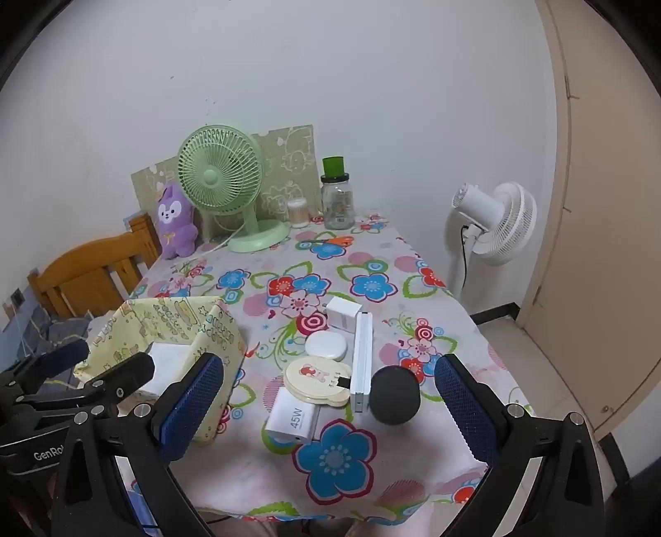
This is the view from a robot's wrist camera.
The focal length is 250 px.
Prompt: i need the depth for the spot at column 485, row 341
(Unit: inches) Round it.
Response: 12 inches

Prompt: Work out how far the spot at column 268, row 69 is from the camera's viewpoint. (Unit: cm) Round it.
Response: 50 centimetres

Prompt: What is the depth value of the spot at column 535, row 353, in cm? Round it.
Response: 99 centimetres

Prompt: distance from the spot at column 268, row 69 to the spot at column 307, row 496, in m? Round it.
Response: 0.86 metres

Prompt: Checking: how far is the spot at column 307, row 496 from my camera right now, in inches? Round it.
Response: 7 inches

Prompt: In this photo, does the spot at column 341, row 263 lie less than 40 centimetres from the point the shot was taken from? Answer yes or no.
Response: No

